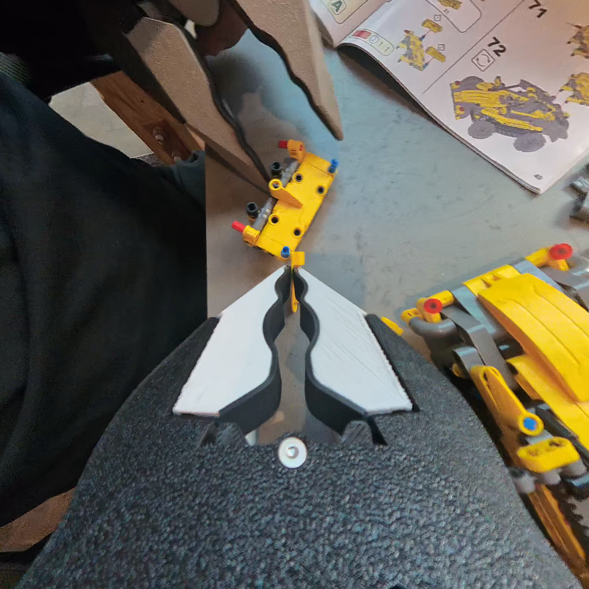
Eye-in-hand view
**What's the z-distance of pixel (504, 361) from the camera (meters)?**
~0.11 meters

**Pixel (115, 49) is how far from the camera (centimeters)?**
~13 centimeters

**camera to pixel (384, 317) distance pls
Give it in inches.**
~6 inches

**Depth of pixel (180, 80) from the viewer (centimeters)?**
~13 centimeters

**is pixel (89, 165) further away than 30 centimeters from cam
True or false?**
false

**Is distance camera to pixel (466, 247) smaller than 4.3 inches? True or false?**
false

